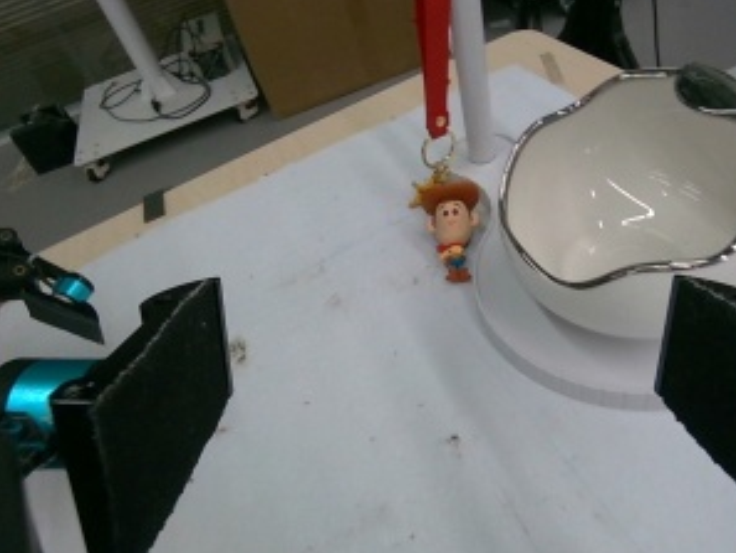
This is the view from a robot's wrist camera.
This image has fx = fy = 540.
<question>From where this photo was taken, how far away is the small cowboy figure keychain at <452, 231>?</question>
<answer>34.9 cm.</answer>
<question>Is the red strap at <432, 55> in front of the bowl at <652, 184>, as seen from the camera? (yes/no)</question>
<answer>No.</answer>
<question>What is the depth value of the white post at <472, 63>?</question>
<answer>34.8 cm.</answer>
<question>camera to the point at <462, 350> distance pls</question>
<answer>30.6 cm.</answer>
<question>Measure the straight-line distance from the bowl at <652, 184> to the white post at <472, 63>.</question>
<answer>13.7 cm.</answer>
